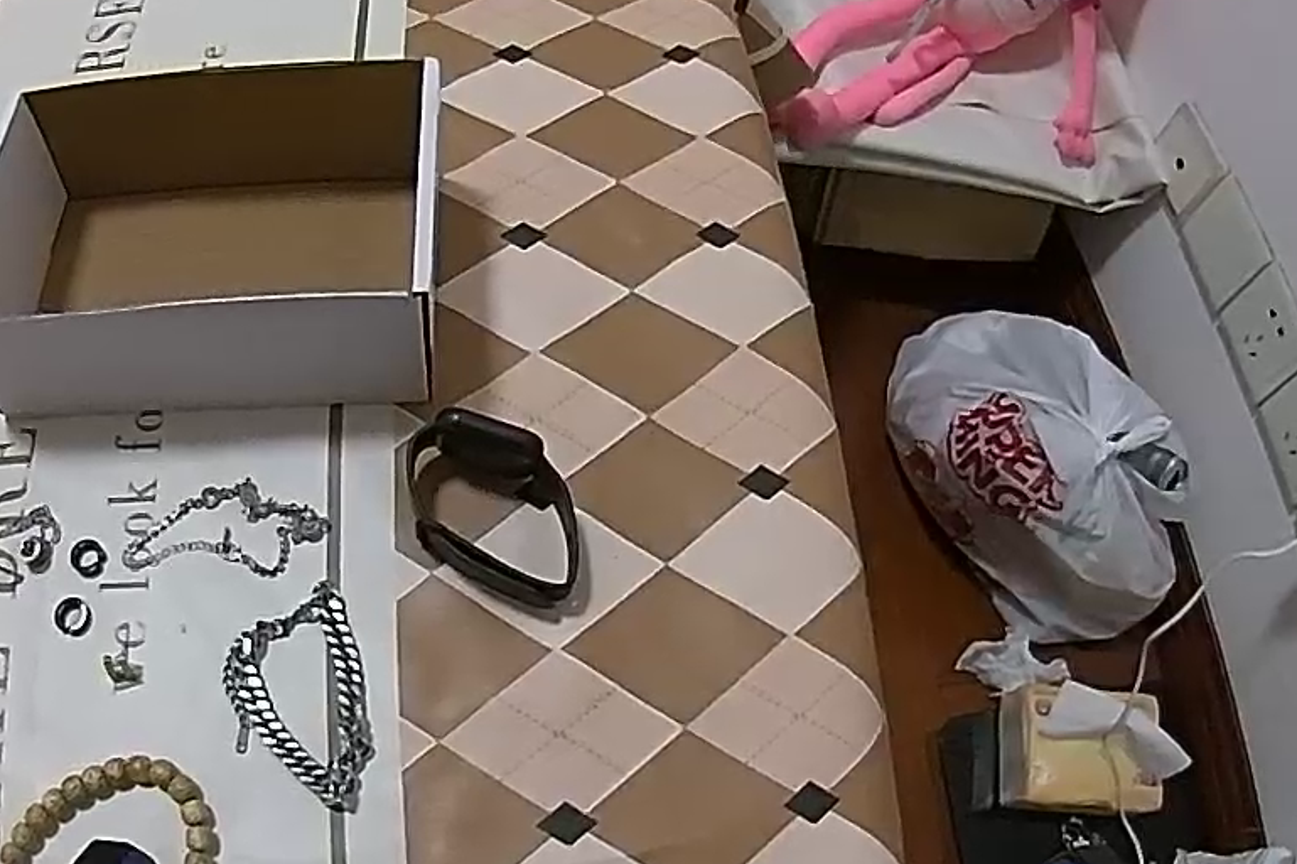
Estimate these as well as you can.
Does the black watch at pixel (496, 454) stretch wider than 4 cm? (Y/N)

Y

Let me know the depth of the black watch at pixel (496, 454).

36.0 cm

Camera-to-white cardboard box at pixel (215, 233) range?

41.0 cm

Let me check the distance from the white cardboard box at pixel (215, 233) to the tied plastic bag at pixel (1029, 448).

57.4 cm

